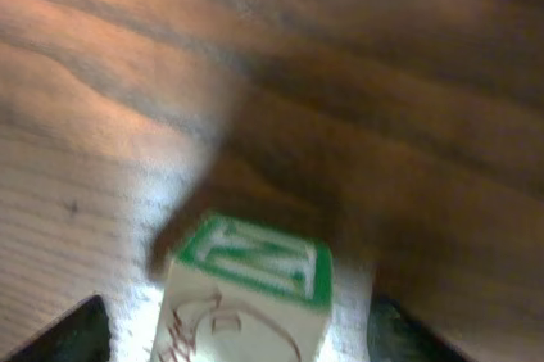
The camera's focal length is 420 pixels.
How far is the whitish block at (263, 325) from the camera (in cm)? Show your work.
Physical size: about 2.9 cm
Endpoints: (163, 302), (320, 338)
Apparent size = sqrt((320 - 163)^2 + (338 - 302)^2) = 161 px
Distance = focal length * physical size / apparent size = 420 * 2.9 / 161 = 7.6 cm
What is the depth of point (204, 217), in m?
0.102
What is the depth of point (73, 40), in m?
0.100
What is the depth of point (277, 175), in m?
0.095
